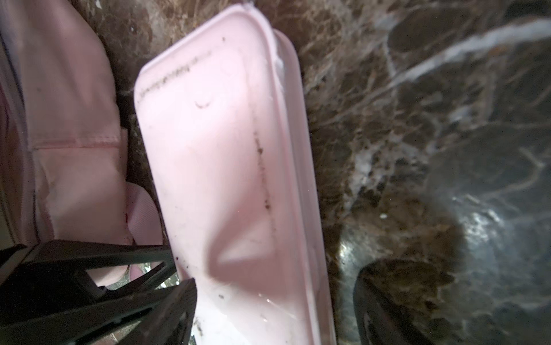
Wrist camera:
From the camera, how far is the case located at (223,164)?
0.083 meters
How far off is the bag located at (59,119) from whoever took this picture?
0.132 meters
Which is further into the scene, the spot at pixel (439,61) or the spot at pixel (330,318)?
the spot at pixel (330,318)
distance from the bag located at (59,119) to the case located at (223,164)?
0.139 meters
